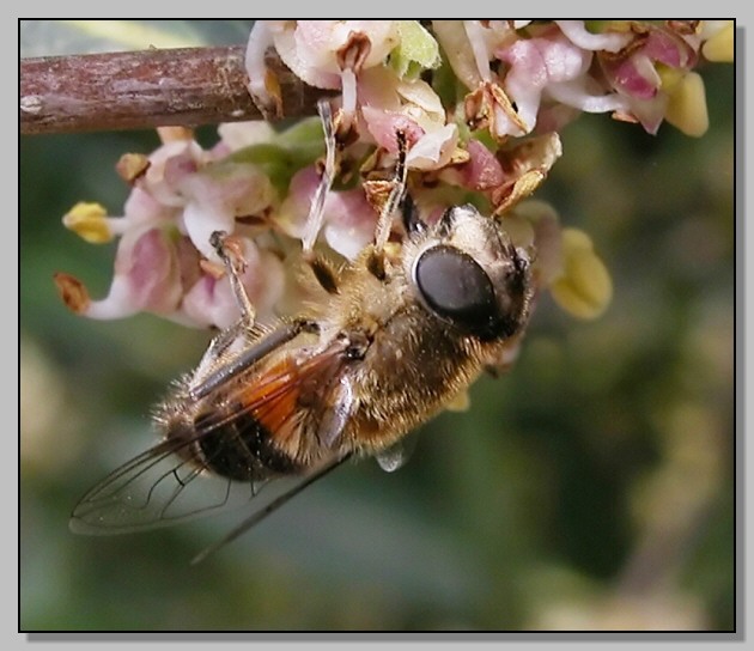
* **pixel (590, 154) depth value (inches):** 3.4
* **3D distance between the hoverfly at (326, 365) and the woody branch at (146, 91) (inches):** 0.4
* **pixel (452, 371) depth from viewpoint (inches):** 2.4
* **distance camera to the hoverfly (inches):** 2.3
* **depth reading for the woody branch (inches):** 2.3
